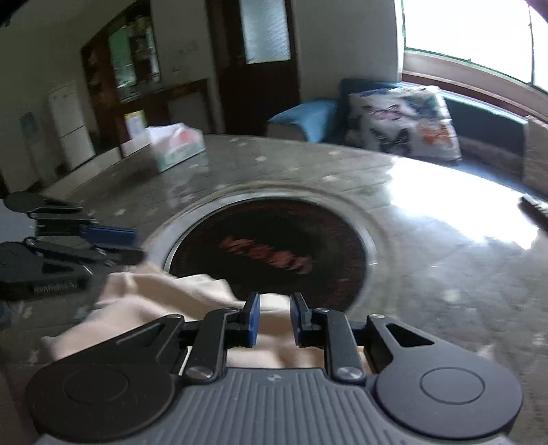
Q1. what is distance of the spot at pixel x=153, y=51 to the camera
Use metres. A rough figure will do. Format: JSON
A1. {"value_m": 2.3}

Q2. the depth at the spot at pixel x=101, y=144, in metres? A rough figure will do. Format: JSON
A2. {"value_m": 3.7}

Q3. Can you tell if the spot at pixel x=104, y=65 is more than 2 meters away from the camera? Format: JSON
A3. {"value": true}

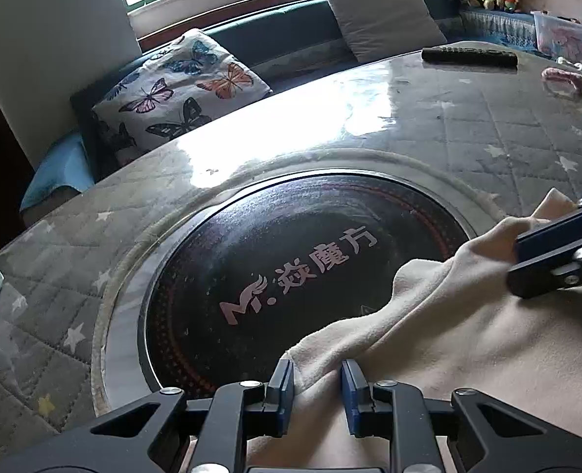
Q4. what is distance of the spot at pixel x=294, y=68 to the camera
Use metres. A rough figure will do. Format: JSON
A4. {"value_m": 1.8}

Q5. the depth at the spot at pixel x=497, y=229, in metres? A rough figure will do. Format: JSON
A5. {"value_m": 0.2}

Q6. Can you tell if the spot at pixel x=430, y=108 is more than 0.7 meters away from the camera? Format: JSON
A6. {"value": false}

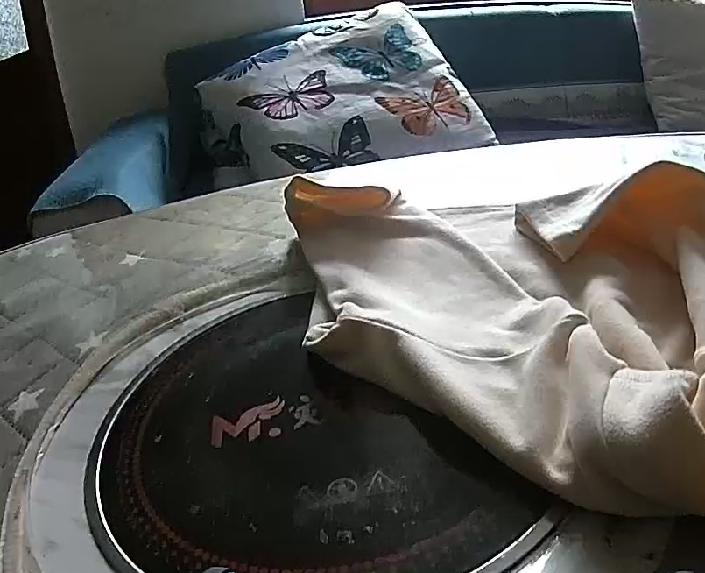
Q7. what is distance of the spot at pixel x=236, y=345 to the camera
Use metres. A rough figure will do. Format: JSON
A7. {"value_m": 0.4}

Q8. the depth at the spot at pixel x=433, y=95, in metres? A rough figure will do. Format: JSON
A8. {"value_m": 1.6}

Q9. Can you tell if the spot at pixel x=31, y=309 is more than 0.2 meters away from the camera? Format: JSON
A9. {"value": true}

